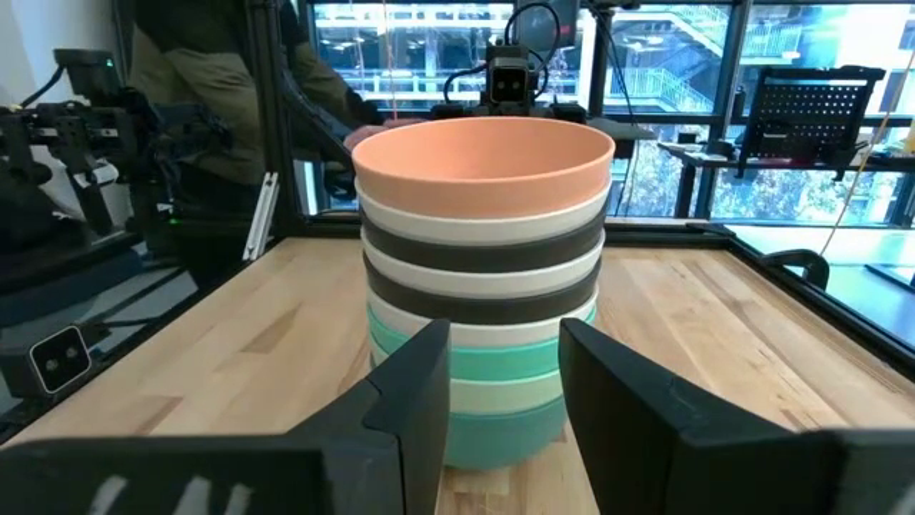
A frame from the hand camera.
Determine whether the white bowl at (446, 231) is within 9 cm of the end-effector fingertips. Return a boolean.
false

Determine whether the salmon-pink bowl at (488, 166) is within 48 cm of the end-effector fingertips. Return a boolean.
true

